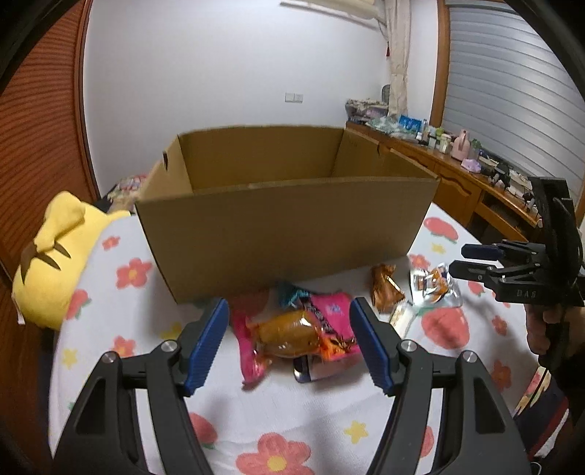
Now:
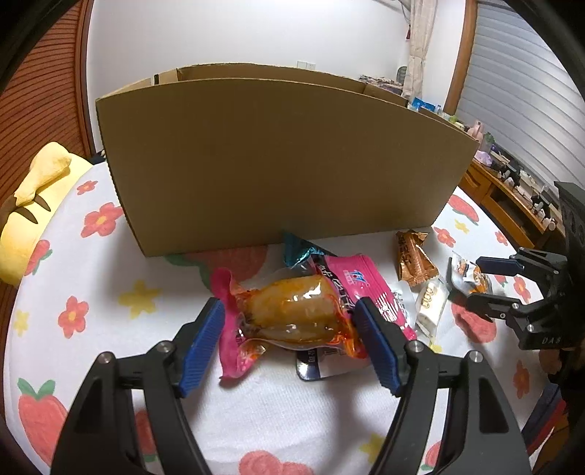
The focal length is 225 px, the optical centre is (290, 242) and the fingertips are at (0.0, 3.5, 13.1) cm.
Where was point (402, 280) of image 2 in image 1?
[375, 306]
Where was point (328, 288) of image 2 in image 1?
[310, 319]
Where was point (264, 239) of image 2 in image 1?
[266, 283]
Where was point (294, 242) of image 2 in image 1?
[287, 286]
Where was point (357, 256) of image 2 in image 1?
[336, 293]
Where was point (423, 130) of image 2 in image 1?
[386, 191]
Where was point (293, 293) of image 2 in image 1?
[286, 323]
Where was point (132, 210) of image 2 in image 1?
[166, 270]
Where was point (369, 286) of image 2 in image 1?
[344, 315]
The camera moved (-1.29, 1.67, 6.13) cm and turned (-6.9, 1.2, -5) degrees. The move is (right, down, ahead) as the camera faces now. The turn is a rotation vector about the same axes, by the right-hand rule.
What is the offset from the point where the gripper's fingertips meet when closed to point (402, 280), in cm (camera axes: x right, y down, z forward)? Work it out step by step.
Match in image 1: (375, 306)
Lens distortion: too large to triangulate
Depth by eye ≈ 15.9 cm
Right of the camera ≈ 8.8 cm
Down from the camera ≈ 3.0 cm
Offset = (right, down, depth) - fingertips = (8.8, 3.0, 15.9) - (0.0, 3.5, 13.1) = (8.8, -0.5, 2.8) cm
Between the fingers? no
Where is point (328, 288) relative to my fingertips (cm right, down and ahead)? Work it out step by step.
Match in image 1: (310, 319)
Lens distortion: small
Corrected for the turn = (310, 319) rotated by (6.9, -1.2, 5) degrees = (299, 291)
Shift in x = 299 - 328 = -29 px
Pixels from centre = 299 - 290 = 9 px
Depth = (focal length · move right - pixels from centre · move ahead) / shift = (225 · (-1.29) - 9 · 6.13) / (-29) = (-290.25 - 55.17) / (-29) = -345.42 / (-29) = 11.9 cm
Right of the camera = (x - centre x) · depth / focal length = (328 - 290) · 11.9 / 225 = 2.0 cm
Down from the camera = (y - centre y) · depth / focal length = (288 - 242) · 11.9 / 225 = 2.4 cm
Offset = (right, down, depth) - fingertips = (2.0, 2.4, 11.9) - (0.0, 3.5, 13.1) = (2.0, -1.1, -1.2) cm
Between the fingers? maybe
